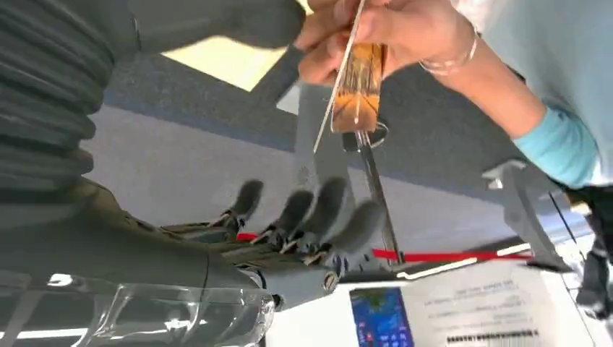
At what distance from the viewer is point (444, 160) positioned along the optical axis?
279.2cm

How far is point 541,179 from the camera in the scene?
3.089 m

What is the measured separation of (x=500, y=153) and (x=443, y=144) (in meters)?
0.709

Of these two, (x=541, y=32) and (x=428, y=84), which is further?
(x=428, y=84)

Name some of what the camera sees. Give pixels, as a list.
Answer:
- card [357,87]

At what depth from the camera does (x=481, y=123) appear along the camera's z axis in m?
2.369

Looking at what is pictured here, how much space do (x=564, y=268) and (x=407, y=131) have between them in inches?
72.84

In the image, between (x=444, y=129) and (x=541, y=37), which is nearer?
(x=541, y=37)

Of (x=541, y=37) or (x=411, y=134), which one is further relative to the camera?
(x=411, y=134)

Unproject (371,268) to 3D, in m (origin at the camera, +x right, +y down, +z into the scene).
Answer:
(0.260, 0.370, 1.247)

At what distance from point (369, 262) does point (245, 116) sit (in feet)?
3.621

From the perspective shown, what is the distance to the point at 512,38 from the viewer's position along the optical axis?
0.585m

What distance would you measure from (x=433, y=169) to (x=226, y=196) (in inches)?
75.17

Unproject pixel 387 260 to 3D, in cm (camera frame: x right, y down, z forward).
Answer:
(44.6, 47.1, 173.5)

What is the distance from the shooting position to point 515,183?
10.215 feet

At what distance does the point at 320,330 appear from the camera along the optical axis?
11.485ft

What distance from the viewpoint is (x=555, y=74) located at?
0.512 metres

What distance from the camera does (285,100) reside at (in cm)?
178.4
